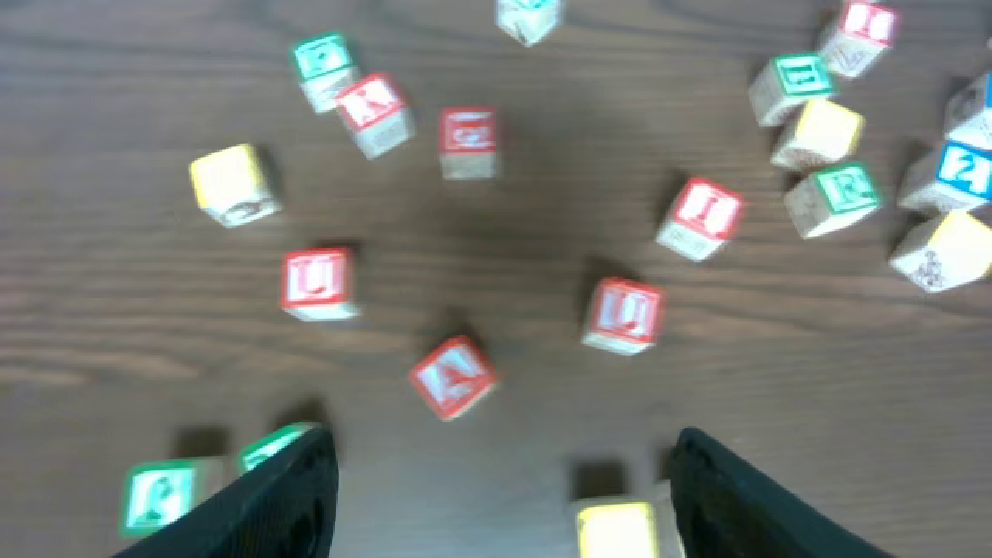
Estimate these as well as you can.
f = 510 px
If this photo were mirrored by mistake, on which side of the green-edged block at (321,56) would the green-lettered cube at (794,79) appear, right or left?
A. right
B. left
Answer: B
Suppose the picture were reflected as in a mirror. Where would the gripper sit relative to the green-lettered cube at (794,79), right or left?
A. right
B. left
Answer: A
